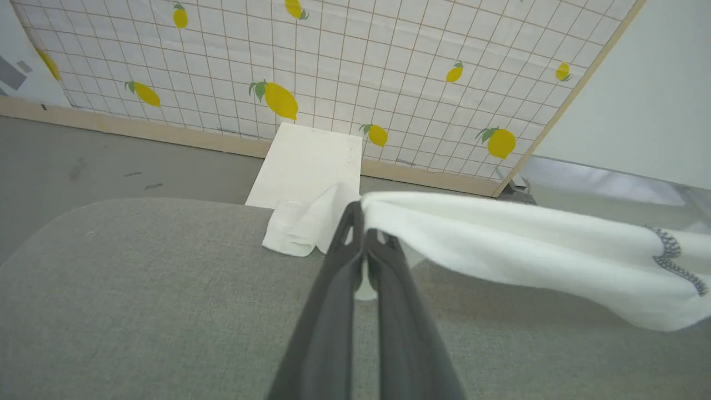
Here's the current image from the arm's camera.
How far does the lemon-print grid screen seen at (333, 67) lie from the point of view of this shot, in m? 0.621 m
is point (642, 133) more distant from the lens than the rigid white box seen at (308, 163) Yep
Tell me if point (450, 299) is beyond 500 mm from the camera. Nope
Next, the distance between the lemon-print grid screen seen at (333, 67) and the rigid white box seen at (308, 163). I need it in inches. 8.9 in
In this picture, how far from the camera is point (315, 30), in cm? 56.7 cm
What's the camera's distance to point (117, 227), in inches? 9.3 in
